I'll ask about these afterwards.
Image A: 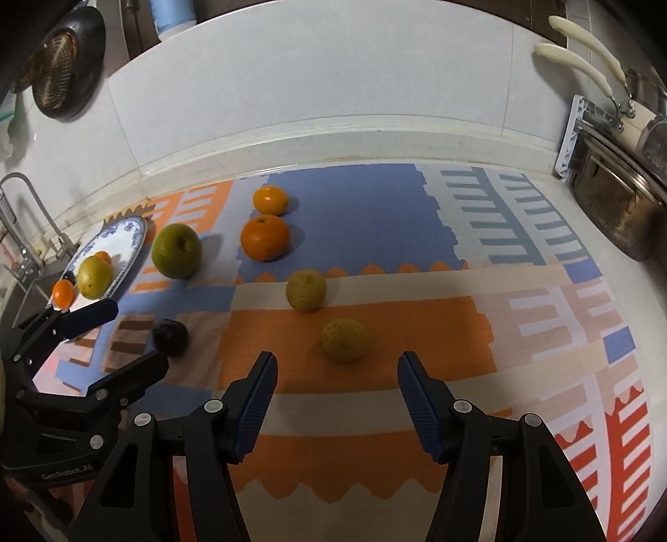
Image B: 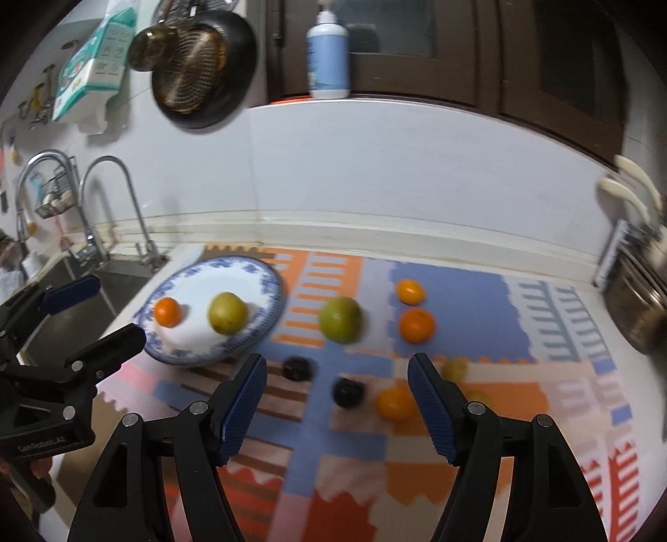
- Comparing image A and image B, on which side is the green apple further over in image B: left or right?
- Right
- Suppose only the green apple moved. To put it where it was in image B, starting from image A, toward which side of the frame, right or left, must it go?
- Right
